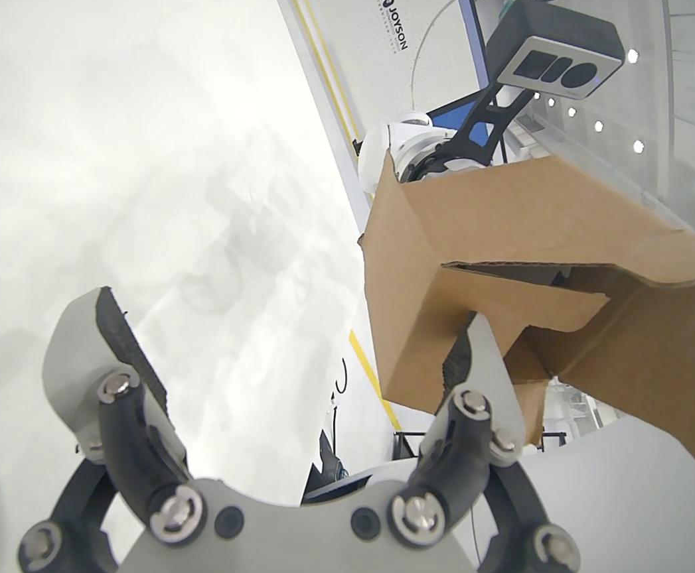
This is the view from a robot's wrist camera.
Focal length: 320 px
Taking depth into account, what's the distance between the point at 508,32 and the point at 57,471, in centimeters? My estimate is 34 cm.
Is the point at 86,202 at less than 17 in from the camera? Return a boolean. true
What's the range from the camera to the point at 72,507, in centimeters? Roughly 6 cm from the viewpoint.
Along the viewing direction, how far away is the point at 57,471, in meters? Depth: 0.14 m.
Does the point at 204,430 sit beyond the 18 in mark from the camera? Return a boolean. false
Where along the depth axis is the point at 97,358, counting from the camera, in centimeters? The point at 97,358 sits about 7 cm away.
